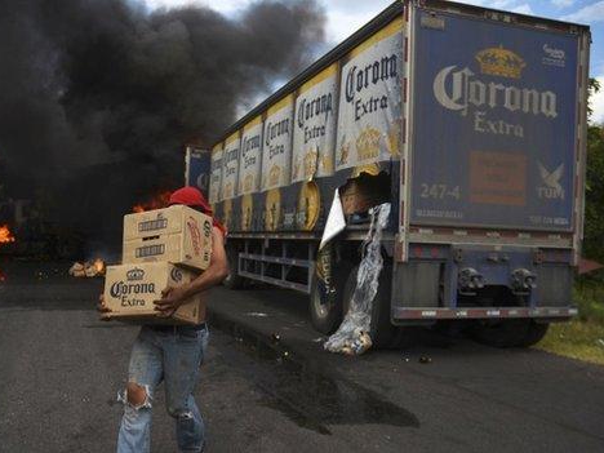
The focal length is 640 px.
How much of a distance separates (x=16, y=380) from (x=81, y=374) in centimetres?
56

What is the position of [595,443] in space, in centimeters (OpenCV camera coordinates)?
(194, 144, 432)

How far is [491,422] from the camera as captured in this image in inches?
185

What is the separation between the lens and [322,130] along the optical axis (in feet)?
29.1

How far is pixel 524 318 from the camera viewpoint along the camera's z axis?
24.1 feet

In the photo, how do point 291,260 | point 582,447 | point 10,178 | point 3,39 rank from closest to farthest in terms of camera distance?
point 582,447 → point 291,260 → point 3,39 → point 10,178

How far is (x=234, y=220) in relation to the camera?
13276 mm

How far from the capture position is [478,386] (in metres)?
5.83

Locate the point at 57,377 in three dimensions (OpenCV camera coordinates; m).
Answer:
(-2.18, 1.35, 5.56)

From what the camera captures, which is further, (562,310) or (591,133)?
(591,133)

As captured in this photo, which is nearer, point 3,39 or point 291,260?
point 291,260

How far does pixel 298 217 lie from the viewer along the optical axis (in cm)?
947

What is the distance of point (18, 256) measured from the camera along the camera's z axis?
25.6 meters

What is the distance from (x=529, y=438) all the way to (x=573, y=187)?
3875mm

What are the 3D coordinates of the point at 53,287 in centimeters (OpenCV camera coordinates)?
(-536, 131, 1344)

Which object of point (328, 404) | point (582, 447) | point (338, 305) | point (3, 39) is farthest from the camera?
point (3, 39)

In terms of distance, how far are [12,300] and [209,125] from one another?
50.1 ft

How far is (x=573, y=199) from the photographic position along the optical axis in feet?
24.3

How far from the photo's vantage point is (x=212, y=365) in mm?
6264

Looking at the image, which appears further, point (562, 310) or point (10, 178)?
point (10, 178)

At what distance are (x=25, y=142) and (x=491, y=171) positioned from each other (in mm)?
22796

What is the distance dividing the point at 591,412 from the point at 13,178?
1093 inches

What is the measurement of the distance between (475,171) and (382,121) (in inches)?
44.8
